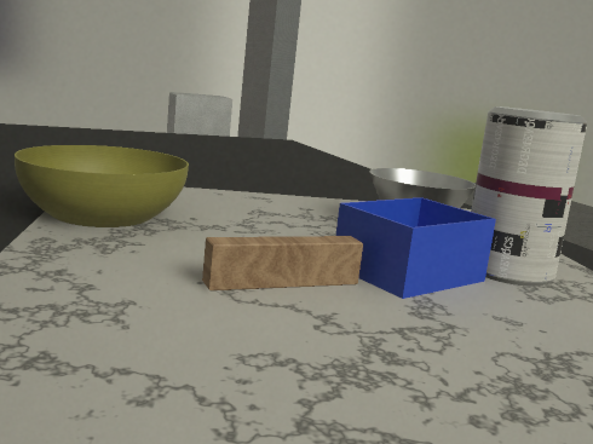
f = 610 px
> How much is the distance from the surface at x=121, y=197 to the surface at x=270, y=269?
0.137 metres.
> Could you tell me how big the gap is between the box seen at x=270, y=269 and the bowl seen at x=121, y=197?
0.101 metres.
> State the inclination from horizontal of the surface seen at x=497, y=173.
90°.
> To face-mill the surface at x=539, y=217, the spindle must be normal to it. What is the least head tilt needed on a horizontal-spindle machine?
0°.
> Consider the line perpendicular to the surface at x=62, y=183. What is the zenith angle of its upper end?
81°.
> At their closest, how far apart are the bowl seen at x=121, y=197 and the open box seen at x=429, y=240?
0.133 metres.
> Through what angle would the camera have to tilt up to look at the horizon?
14°.
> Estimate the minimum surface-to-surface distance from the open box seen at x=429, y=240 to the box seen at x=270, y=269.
0.006 metres.
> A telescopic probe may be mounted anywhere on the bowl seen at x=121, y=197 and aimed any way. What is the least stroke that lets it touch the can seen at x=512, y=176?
0.224 metres.
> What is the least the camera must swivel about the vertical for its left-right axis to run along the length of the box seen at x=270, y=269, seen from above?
24°.
